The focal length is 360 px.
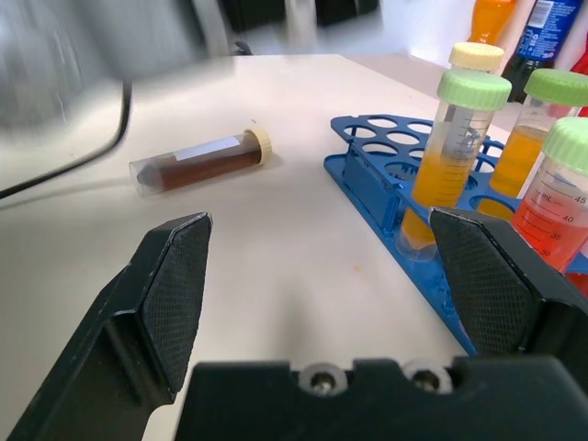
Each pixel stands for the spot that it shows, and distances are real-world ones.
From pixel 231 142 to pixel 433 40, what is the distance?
60.4cm

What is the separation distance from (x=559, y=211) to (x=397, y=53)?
752mm

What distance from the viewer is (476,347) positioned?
0.08 m

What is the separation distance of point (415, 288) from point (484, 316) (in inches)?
5.79

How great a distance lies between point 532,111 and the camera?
0.21 metres

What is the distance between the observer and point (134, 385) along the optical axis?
64 millimetres

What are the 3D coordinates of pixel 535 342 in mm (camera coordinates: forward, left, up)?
(64, -44, -22)

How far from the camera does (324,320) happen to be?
19.2cm

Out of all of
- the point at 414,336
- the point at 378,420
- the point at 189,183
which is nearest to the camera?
the point at 378,420

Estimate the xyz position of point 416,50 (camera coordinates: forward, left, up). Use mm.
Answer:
(750, -263, 352)

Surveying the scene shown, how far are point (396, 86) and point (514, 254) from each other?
0.55m

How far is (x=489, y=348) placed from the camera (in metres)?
0.07

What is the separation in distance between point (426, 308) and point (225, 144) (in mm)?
193

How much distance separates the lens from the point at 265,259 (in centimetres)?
22.7

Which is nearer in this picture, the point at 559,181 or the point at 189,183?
the point at 559,181

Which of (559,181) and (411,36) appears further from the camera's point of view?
(411,36)

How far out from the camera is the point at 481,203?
0.765 ft

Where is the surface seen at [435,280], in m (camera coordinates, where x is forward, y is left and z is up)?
(0.215, -0.086, -0.036)

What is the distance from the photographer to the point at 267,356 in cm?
17.2

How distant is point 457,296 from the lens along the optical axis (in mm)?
89

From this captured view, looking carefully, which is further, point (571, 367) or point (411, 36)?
point (411, 36)

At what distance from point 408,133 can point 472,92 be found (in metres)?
0.13

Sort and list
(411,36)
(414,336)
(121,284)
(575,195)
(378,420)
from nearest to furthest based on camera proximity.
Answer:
(378,420)
(121,284)
(575,195)
(414,336)
(411,36)
